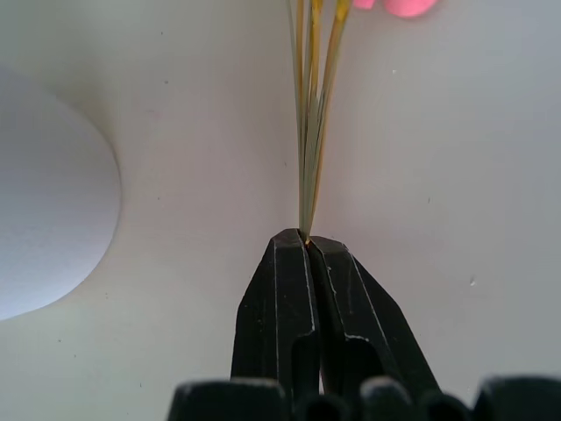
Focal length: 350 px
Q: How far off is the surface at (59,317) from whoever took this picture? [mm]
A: 128
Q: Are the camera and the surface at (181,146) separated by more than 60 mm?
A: yep
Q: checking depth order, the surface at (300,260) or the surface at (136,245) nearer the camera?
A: surface at (300,260)
